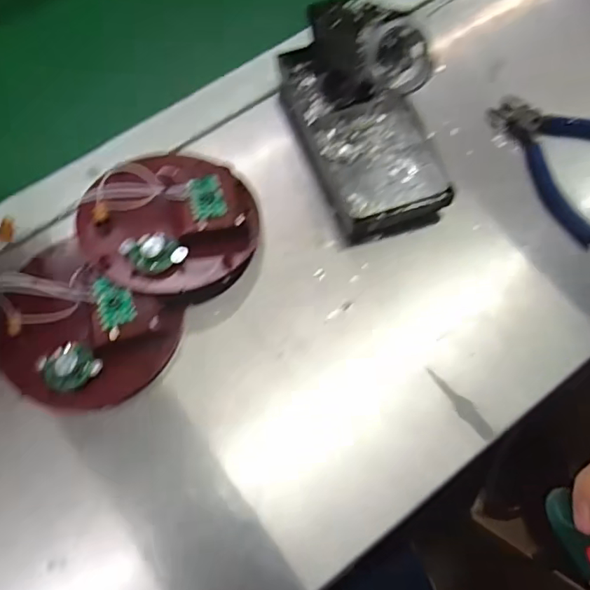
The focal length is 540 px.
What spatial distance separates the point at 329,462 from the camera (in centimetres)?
69.0

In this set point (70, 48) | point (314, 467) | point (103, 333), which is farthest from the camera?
point (314, 467)

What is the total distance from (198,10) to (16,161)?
0.227m

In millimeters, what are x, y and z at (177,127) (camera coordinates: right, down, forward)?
(-95, -135, 425)

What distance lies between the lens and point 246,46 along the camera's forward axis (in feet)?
1.749

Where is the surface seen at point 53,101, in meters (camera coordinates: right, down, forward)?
(-0.221, -0.176, 0.478)

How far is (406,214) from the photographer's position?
0.361 m

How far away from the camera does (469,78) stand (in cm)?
43.7

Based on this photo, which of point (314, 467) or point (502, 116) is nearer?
point (502, 116)

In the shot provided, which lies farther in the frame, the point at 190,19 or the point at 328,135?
the point at 190,19

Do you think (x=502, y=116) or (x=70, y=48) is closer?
(x=502, y=116)

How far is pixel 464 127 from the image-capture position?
417 millimetres

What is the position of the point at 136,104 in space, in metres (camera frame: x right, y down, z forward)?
(-0.156, -0.186, 0.516)

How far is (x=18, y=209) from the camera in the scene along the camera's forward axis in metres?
0.380

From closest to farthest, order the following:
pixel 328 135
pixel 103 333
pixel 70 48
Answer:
1. pixel 103 333
2. pixel 328 135
3. pixel 70 48

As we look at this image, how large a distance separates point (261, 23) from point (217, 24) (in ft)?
0.143

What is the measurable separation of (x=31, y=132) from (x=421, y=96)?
0.339 metres

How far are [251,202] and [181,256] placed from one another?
7.4 centimetres

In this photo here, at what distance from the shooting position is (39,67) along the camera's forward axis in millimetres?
466

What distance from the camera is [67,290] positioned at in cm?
31.7

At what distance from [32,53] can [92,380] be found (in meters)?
0.319

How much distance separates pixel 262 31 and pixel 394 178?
0.833ft

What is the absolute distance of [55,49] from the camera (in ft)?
1.549
